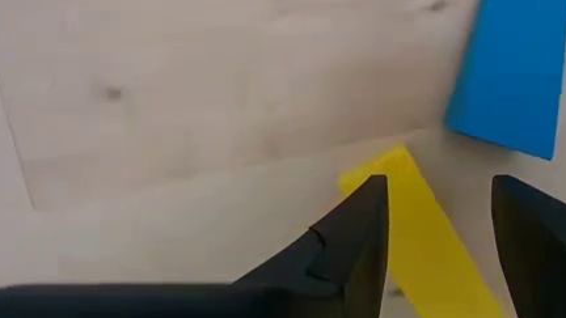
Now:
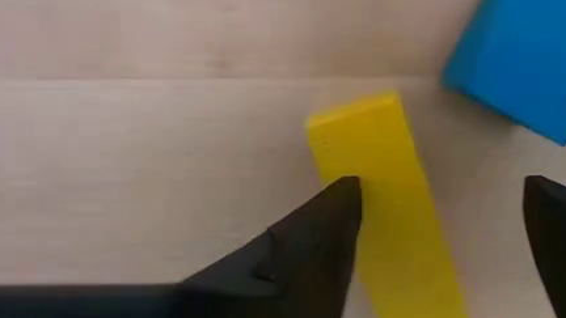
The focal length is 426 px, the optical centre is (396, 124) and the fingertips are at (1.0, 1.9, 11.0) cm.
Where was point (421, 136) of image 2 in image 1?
[431, 175]
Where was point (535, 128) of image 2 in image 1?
[524, 150]
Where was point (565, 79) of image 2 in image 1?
[539, 106]
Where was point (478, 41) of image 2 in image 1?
[464, 90]
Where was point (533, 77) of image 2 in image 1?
[512, 111]
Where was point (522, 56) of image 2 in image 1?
[499, 96]
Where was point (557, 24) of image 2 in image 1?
[523, 65]
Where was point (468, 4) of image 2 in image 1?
[452, 63]
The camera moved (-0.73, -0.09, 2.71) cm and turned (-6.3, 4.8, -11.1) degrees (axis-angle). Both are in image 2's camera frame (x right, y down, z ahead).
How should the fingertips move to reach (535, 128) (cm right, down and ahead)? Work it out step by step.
In image 1: (524, 150)
Lens distortion: small
With the camera's turn undone = (524, 150) rotated by (6.3, -4.8, 11.1) degrees = (483, 124)
Parallax in x = 483 - 535 = -52 px
Pixels from centre = 483 - 396 = 87 px
Depth = (focal length * move right - pixels from centre * move ahead) / parallax = (426 * (-0.73) - 87 * 2.71) / (-52) = (-310.98 - 235.77) / (-52) = -546.75 / (-52) = 10.5 cm
Right of the camera = (x - centre x) * depth / focal length = (535 - 396) * 10.5 / 426 = 3.4 cm
Down from the camera = (y - centre y) * depth / focal length = (128 - 124) * 10.5 / 426 = 0.1 cm
From the fingertips = (right, down, depth) - fingertips = (3.4, 0.1, 10.5) - (1.0, 1.9, 11.0) = (2.4, -1.8, -0.5) cm
Would the fingertips close on that exact spot? no
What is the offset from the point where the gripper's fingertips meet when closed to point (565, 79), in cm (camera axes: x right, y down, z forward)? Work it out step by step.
In image 1: (539, 106)
Lens distortion: small
With the camera's turn undone = (539, 106) rotated by (6.3, -4.8, 11.1) degrees = (507, 84)
Parallax in x = 507 - 565 = -58 px
Pixels from centre = 507 - 396 = 111 px
Depth = (focal length * move right - pixels from centre * move ahead) / parallax = (426 * (-0.73) - 111 * 2.71) / (-58) = (-310.98 - 300.81) / (-58) = -611.79 / (-58) = 10.5 cm
Right of the camera = (x - centre x) * depth / focal length = (565 - 396) * 10.5 / 426 = 4.2 cm
Down from the camera = (y - centre y) * depth / focal length = (79 - 124) * 10.5 / 426 = -1.1 cm
From the fingertips = (right, down, depth) - fingertips = (4.2, -1.1, 10.5) - (1.0, 1.9, 11.0) = (3.2, -3.0, -0.5) cm
Would the fingertips close on that exact spot? no
